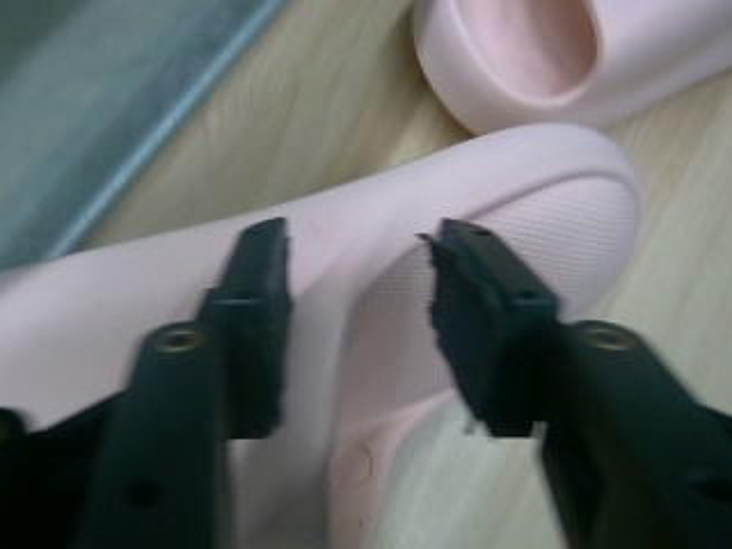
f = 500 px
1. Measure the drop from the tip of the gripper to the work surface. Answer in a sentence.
To bring its tips level with the work surface, the hand must descend 102 mm.
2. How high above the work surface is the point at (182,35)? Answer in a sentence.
The point at (182,35) is 0 mm above the work surface.
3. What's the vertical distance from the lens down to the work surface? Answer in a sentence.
The camera is 205 mm above the work surface.
